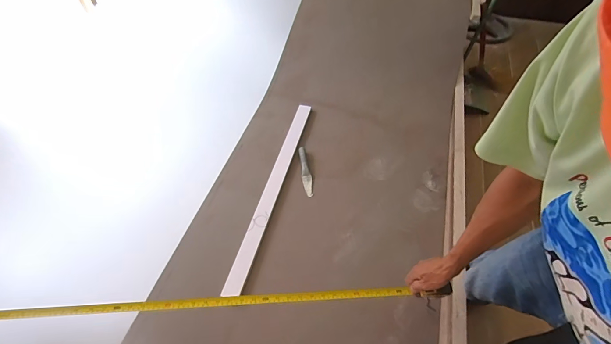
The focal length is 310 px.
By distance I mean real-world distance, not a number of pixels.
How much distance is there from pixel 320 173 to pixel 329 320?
1.622 feet

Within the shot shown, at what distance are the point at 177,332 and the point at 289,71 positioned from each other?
112.1cm

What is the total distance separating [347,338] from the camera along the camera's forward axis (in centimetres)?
80.6

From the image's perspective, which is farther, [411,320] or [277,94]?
[277,94]

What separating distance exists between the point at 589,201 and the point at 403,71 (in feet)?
5.413

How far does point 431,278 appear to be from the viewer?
2.119ft

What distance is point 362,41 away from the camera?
1677 millimetres

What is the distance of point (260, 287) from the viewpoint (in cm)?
89.4

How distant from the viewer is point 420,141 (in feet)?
4.245

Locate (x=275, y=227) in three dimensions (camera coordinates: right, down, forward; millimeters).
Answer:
(-95, 179, 1002)

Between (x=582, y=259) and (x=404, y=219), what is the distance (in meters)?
0.745

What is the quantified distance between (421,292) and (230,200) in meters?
0.681

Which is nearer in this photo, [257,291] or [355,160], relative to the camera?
[257,291]

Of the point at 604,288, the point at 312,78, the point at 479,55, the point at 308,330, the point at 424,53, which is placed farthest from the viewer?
the point at 479,55

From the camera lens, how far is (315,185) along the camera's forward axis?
1103 mm

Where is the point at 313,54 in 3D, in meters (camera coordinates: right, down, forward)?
(0.040, -0.578, 1.532)

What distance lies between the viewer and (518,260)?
611mm

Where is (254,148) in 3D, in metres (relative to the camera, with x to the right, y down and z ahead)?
(-0.198, -0.091, 1.203)

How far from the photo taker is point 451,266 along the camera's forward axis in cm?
61.0

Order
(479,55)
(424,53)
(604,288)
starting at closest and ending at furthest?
(604,288), (424,53), (479,55)

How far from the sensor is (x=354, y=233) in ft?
3.257

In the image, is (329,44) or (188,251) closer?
(188,251)

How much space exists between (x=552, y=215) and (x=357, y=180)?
800 millimetres
